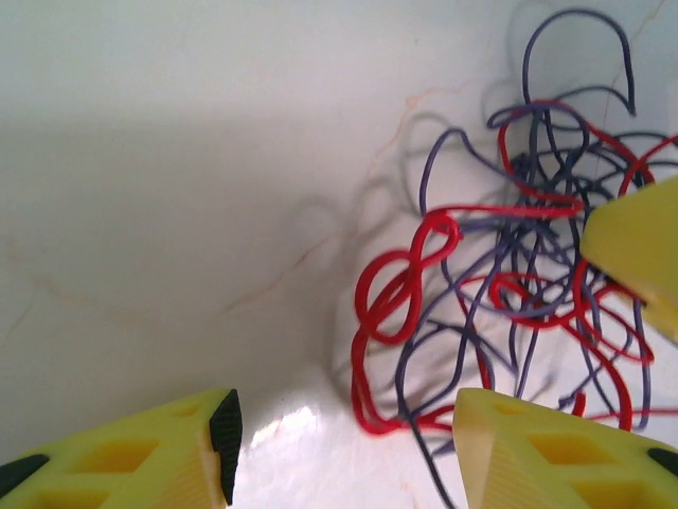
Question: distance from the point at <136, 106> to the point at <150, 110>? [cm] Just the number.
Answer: 0.3

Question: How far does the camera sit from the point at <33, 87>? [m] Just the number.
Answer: 0.081

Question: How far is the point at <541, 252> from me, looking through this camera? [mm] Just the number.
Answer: 160

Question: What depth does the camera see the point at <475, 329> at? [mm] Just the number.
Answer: 143

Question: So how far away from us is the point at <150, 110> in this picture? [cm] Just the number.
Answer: 9.2

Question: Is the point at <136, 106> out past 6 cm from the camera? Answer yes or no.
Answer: Yes

